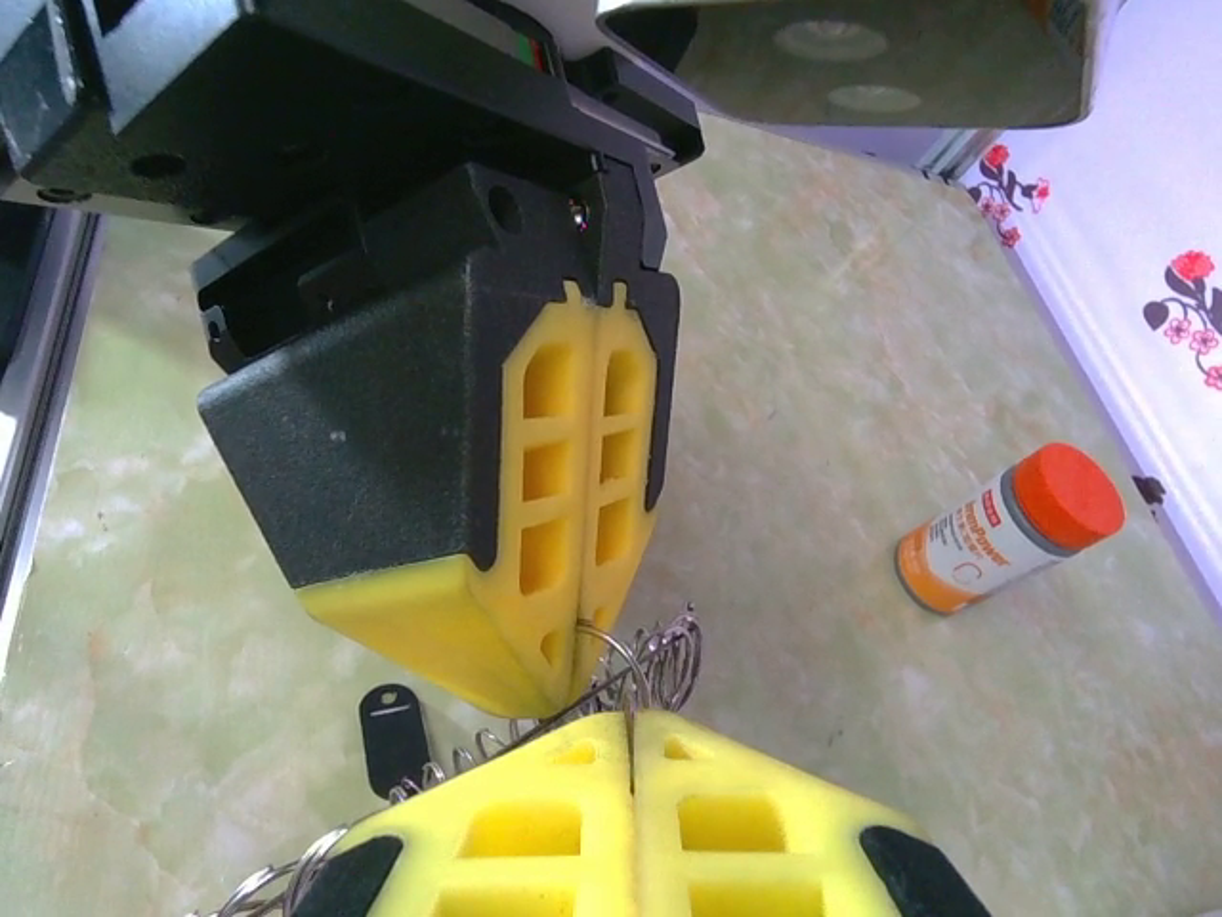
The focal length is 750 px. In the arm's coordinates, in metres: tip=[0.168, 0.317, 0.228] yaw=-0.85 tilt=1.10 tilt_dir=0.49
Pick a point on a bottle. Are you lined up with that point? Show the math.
Bottle: pixel (1054, 505)
Going straight down, the gripper lands at: (378, 900)
Error right in the image ≈ 0.268 m
Error up in the image ≈ 0.157 m
Image right, in the arm's axes = (cos(yaw), sin(yaw)) = (cos(-0.85), sin(-0.85)) = (0.660, -0.751)
Image up, in the arm's axes = (-sin(yaw), cos(yaw)) = (0.751, 0.660)
Move = error right * image right + error up * image up = 0.268 * (0.660, -0.751) + 0.157 * (0.751, 0.660) = (0.295, -0.098) m
Goal = tip + move = (0.168, 0.317) + (0.295, -0.098) = (0.463, 0.219) m
Distance to move = sqrt(0.295^2 + (-0.098)^2) = 0.311 m
Lined up (within 0.02 m)? 0.311 >= 0.02, so no
